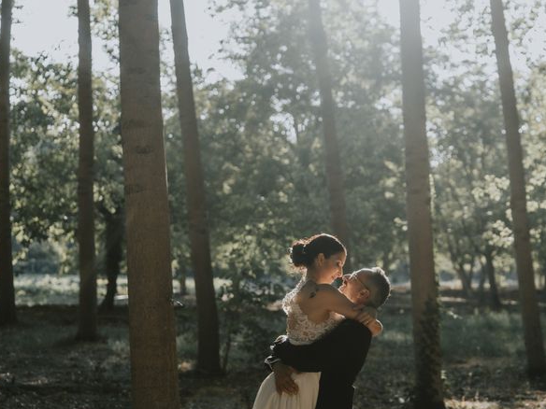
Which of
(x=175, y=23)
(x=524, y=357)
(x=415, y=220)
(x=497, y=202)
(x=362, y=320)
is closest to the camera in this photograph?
(x=362, y=320)

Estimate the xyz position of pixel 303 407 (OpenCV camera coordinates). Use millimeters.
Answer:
(221, 1479, 5384)

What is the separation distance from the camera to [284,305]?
5660 millimetres

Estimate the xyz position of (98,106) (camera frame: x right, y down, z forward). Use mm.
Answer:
(-6398, -3585, 27205)

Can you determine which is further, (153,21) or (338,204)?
(338,204)

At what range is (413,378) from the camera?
623 inches

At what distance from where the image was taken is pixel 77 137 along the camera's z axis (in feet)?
92.2

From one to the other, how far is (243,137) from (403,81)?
23.3m

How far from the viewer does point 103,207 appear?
30404 millimetres

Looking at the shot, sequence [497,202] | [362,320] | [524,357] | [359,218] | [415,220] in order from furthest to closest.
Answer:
[497,202] → [359,218] → [524,357] → [415,220] → [362,320]

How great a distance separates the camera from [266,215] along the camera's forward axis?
105 feet

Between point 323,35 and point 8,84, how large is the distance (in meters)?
10.5

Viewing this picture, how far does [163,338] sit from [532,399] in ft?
33.6

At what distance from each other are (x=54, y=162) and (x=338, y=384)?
25627mm

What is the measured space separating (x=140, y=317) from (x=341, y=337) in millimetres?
1441

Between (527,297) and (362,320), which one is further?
(527,297)

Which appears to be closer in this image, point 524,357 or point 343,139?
point 524,357

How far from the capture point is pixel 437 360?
37.6 feet

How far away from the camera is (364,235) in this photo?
3303cm

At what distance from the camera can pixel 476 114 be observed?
38050 mm

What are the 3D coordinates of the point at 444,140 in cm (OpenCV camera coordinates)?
(907, -339, 3923)

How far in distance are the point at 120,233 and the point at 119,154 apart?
3467 millimetres

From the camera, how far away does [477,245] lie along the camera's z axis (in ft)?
134
